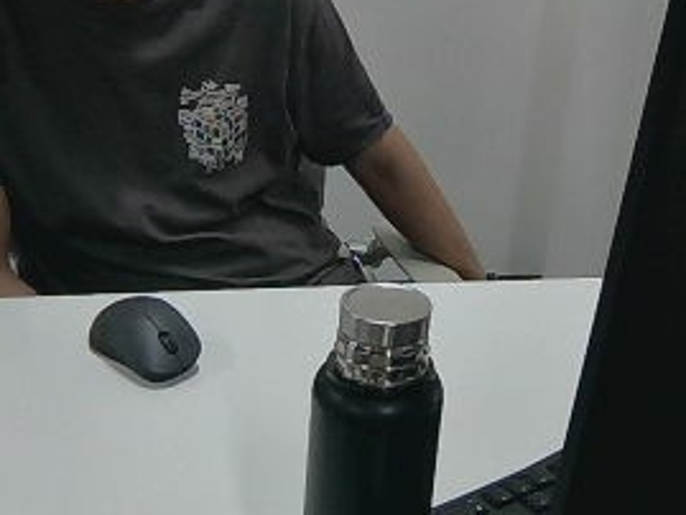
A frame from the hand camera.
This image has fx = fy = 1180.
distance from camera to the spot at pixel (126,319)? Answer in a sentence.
From the lens, the spot at pixel (126,319) is about 38.9 inches away.

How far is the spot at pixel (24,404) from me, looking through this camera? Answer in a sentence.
Along the camera's viewing axis, the spot at pixel (24,404) is 36.2 inches out.

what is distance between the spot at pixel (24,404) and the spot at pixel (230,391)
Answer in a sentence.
As the crow flies, the spot at pixel (24,404) to the spot at pixel (230,391) is 6.0 inches.

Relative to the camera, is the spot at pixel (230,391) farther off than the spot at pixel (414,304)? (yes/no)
Yes

